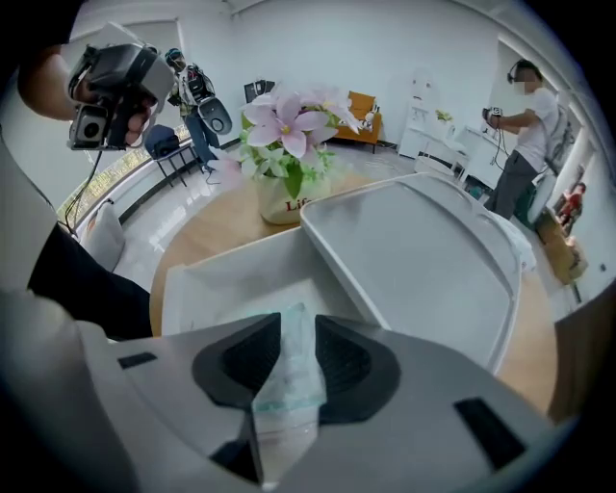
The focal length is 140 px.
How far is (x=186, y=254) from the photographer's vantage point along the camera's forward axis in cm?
23.3

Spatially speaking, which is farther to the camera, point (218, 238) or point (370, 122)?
point (370, 122)

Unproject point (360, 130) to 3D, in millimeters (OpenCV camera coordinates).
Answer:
(751, -1472, 1514)

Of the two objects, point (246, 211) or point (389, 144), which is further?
point (389, 144)

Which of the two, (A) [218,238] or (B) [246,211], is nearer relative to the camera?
(A) [218,238]

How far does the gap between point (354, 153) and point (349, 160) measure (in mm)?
279

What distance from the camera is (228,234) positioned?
0.845ft

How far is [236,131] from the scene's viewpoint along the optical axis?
7.300 ft

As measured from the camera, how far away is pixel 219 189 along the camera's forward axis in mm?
1308

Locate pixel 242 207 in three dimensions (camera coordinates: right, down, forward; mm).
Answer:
(-132, -82, 302)

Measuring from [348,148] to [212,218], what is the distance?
2.208 m

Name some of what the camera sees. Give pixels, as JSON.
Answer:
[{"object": "lid", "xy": [414, 250]}, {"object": "small package", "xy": [289, 370]}, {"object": "container", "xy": [227, 265]}]

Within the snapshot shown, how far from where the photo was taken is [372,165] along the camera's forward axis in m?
1.484

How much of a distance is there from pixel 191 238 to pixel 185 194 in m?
1.614

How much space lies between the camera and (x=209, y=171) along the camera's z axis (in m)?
1.600

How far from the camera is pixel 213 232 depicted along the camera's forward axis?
262 mm

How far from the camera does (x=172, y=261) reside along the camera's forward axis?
225mm

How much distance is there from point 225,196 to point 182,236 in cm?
13.9
